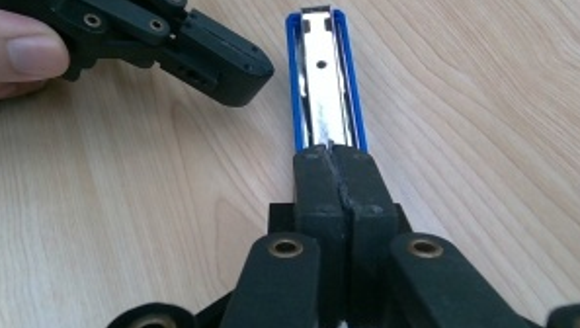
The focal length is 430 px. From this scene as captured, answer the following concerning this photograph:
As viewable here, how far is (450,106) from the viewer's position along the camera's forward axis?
194mm

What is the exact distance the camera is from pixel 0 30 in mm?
130

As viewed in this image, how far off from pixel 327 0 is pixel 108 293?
0.18 metres

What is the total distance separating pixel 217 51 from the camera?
16.2 cm

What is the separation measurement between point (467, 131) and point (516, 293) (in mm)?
70

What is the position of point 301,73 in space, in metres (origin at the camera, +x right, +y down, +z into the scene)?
(0.005, -0.035, 0.165)

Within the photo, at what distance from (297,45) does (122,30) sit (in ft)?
0.22

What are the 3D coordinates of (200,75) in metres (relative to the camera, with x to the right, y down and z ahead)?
(-0.035, -0.034, 0.164)

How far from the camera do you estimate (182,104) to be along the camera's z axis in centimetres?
20.6

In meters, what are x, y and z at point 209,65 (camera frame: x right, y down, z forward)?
(-0.031, -0.038, 0.165)

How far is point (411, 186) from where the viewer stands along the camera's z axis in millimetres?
176

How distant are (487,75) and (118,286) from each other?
18.8cm

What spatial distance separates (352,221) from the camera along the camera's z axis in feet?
0.24

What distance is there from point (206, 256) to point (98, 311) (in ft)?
0.14

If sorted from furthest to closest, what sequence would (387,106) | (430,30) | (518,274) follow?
(430,30) → (387,106) → (518,274)

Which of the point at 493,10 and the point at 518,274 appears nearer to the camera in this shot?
the point at 518,274

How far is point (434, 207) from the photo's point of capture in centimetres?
17.1

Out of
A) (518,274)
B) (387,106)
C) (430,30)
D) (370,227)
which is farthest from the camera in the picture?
(430,30)

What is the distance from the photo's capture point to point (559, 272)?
0.507ft

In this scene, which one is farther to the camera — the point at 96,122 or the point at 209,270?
the point at 96,122

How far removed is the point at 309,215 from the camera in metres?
0.07

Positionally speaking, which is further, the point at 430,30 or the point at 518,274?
the point at 430,30

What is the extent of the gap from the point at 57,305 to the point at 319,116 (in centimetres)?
12.3
